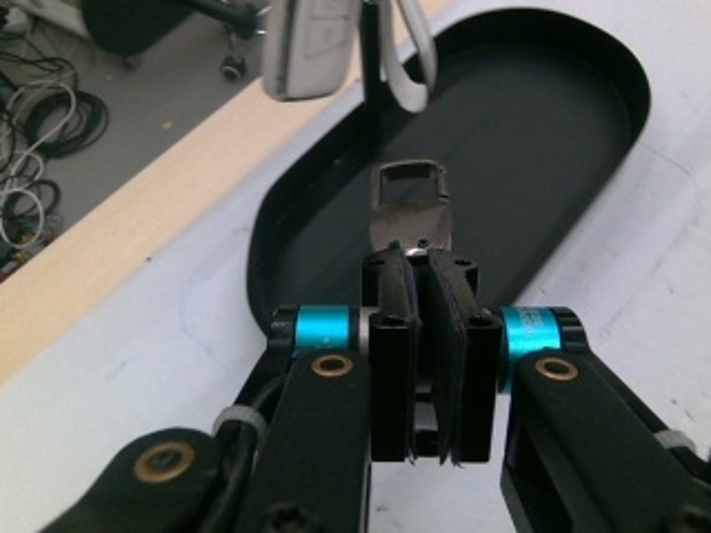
Query: So is the black oval tray at (565, 143) further from the camera than 20 centimeters, would you say? (Y/N)
Result: Y.
Query: does the point at (69, 196) sit further than 50 centimeters away from the lens
(Y/N)
Result: Y.
Query: is the point at (36, 260) more distant from the lens than the point at (576, 265)
(Y/N)
Result: Y.
